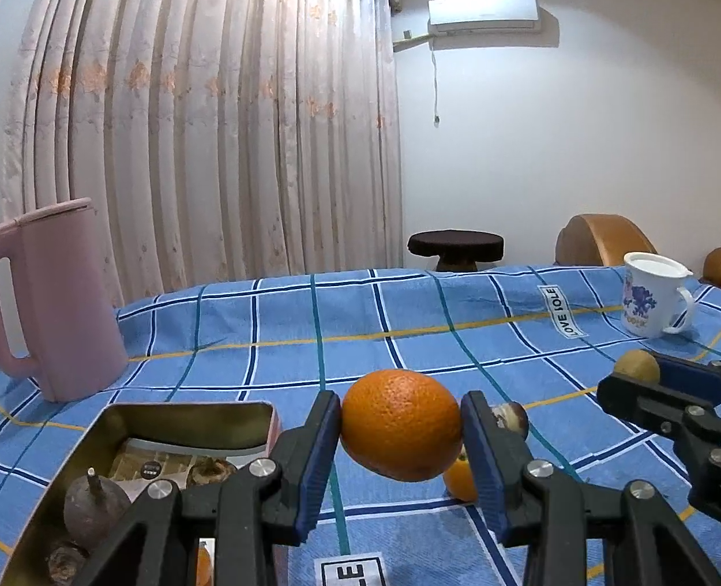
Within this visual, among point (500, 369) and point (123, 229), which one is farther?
point (123, 229)

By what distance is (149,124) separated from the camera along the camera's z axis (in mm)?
908

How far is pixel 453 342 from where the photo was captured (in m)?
0.386

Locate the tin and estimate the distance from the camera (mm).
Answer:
(106,431), 206 mm

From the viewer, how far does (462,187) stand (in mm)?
2509

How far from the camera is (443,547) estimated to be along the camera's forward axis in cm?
15.2

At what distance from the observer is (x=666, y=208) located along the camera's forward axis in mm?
1818

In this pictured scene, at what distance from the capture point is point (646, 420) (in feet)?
0.308

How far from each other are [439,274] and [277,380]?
248 mm

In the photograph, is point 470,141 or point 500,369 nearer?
point 500,369

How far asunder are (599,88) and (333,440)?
281.3cm

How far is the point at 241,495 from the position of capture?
67mm

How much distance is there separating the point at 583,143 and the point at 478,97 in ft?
2.761

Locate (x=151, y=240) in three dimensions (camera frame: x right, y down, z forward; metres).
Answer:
(-0.656, -0.169, 0.962)

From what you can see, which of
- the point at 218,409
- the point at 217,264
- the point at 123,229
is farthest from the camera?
the point at 217,264

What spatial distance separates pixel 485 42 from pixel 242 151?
2.029 meters

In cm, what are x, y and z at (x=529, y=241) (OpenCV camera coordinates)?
(124.8, -39.6, 240.5)

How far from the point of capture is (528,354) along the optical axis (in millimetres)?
349
